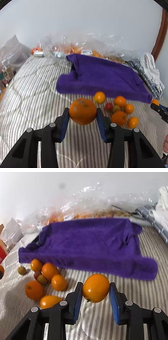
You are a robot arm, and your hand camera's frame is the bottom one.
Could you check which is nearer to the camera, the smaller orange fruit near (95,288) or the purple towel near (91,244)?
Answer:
smaller orange fruit
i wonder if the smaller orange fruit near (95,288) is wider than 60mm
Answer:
No
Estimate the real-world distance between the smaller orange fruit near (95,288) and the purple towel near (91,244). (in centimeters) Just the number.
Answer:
18.0
